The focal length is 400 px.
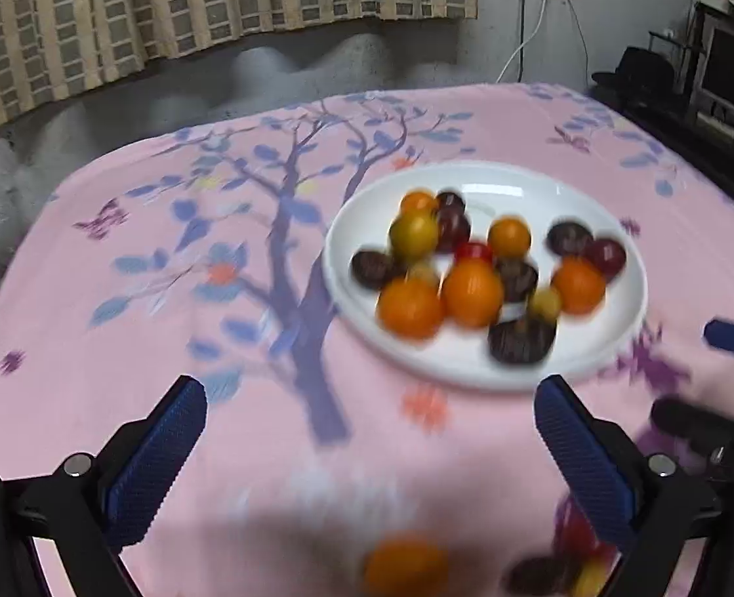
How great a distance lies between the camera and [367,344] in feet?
0.869

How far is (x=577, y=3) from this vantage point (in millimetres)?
884

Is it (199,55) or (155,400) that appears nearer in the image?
(155,400)

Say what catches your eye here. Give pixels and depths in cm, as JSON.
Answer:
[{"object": "pink floral cloth", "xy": [145, 309], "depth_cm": 29.6}, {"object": "white plate", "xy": [624, 322], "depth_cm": 24.2}]

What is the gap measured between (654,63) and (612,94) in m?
0.211

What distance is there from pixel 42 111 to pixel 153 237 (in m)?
0.808

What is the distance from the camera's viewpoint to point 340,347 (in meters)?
0.266

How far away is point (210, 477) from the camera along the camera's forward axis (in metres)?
0.208

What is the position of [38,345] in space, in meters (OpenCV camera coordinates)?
(-0.283, 0.047, 0.262)

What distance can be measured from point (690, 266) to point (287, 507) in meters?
0.398

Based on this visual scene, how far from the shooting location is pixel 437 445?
0.220 meters

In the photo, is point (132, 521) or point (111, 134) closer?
point (132, 521)

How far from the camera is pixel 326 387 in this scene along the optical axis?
25.2cm

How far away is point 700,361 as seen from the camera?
0.234m

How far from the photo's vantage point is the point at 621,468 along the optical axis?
6.6 cm

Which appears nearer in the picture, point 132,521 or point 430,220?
point 132,521

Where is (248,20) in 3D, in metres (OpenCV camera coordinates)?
(-0.272, -0.625, 0.731)

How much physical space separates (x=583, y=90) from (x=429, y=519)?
4.554ft
